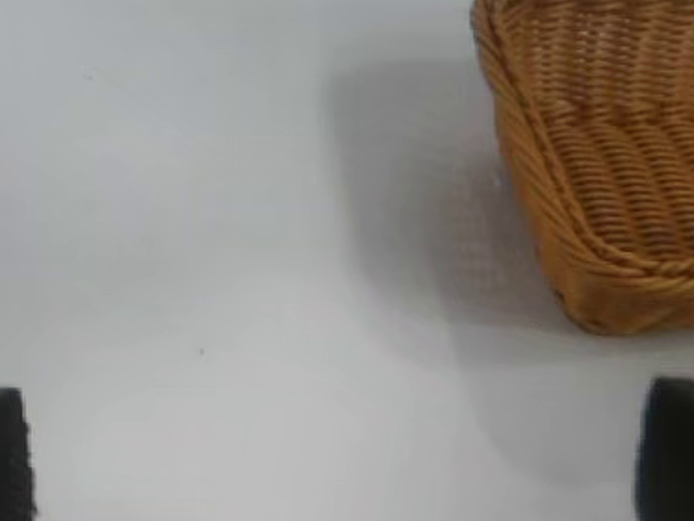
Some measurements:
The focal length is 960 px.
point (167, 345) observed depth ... 430 mm.
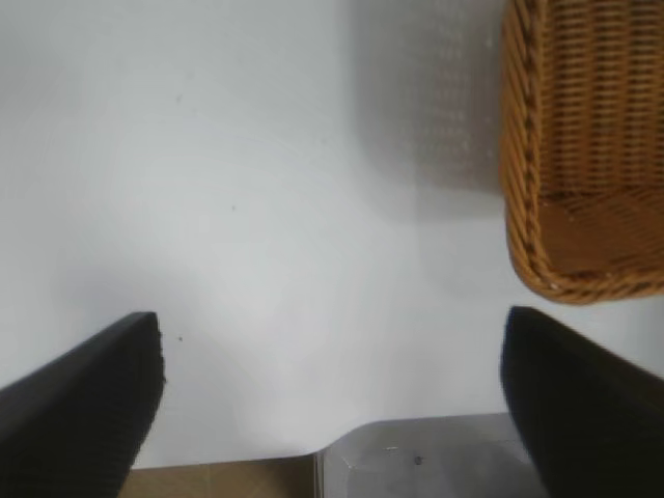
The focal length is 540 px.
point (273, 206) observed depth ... 329 mm.
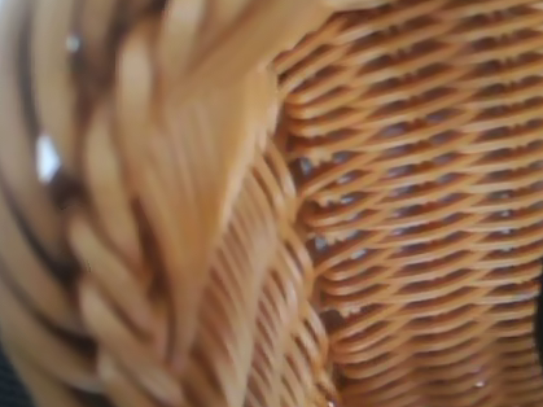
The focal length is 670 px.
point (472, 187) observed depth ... 162 mm.
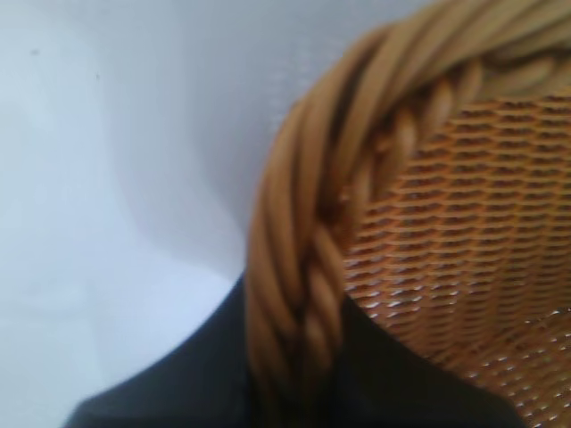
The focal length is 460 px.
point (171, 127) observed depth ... 181 mm.
